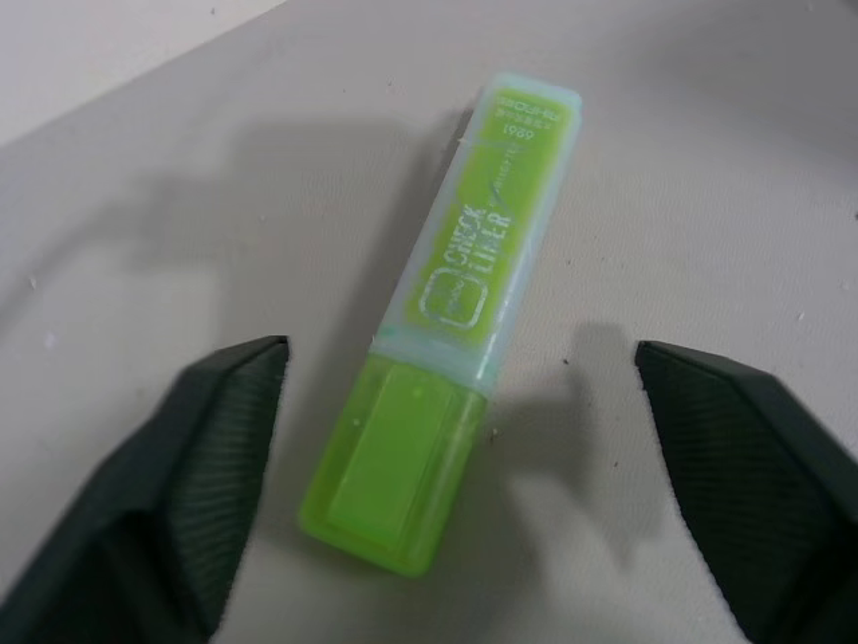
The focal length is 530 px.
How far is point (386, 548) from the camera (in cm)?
8.4
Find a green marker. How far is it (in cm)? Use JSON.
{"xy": [385, 483], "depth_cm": 8.8}
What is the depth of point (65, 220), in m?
0.136
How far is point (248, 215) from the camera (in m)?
0.137
